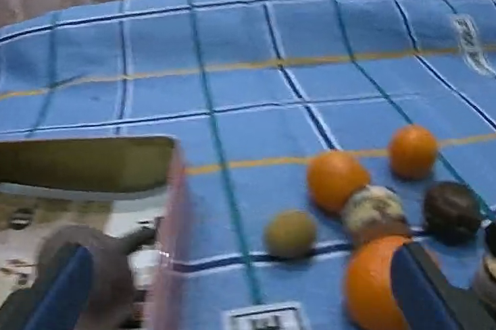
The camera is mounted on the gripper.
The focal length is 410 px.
Is the grey-brown round fruit at column 110, row 282 lost if only the left half of the frame is kept?

no

Approaching the small brown-green fruit at column 290, row 233 to sweep it apart from the grey-brown round fruit at column 110, row 282: come at it from the left or right, in camera terms?

left

